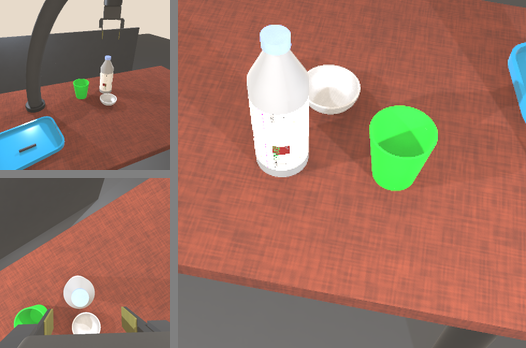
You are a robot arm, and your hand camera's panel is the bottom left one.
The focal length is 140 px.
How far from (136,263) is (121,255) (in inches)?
2.09

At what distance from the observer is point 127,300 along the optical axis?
0.443 metres

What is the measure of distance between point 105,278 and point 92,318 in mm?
126

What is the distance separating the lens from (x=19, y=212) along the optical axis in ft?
2.604

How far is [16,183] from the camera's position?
599 millimetres

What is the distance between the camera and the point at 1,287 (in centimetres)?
41.8

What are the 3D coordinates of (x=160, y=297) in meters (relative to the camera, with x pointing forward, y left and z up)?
(0.451, -0.234, -0.108)

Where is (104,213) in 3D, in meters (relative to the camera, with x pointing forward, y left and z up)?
(0.457, -0.063, 0.160)

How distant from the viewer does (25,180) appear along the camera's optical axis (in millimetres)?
612

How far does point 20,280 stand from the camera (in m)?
0.424

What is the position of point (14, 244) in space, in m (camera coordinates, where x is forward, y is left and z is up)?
(1.121, 0.578, 0.155)

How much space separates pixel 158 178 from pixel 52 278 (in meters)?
0.475

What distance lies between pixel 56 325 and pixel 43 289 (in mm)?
115

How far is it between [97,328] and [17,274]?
0.955 feet

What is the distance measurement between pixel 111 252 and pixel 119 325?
22.7 centimetres

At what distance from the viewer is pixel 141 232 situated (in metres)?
0.461

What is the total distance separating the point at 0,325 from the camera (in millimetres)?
411

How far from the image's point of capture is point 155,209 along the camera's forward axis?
0.469 meters
